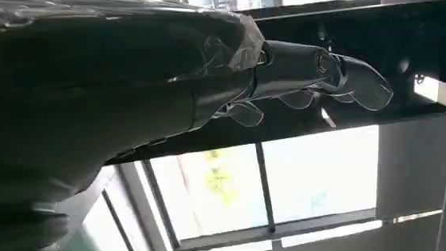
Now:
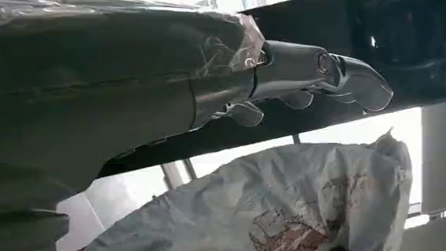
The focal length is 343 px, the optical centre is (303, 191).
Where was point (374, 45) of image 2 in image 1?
hidden
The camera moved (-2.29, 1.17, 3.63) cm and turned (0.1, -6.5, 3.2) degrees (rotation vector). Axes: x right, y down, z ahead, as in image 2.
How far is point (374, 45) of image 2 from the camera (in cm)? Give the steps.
Same point in image 1: hidden, so can't triangulate
Depth ≈ 39.6 cm
